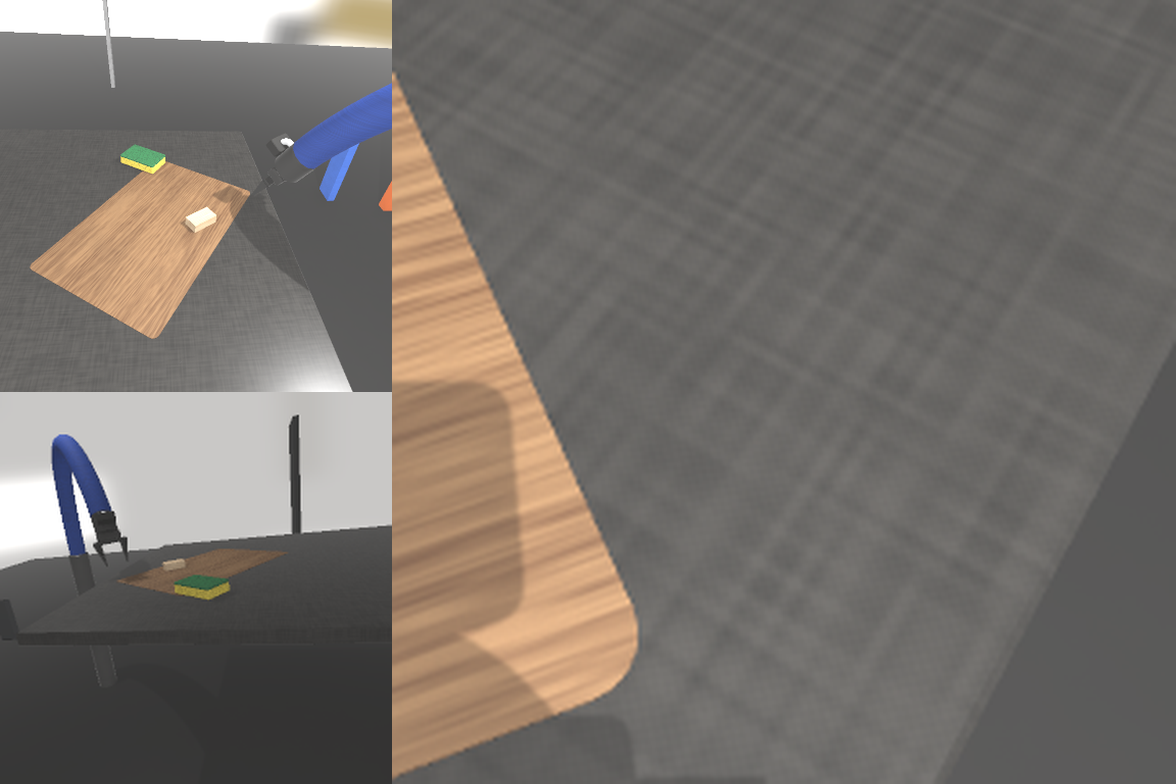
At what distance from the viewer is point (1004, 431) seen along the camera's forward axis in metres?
0.210

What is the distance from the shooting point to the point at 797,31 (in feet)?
0.857

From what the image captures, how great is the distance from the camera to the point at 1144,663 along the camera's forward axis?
3.073ft

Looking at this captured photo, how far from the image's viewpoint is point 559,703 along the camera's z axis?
165 mm
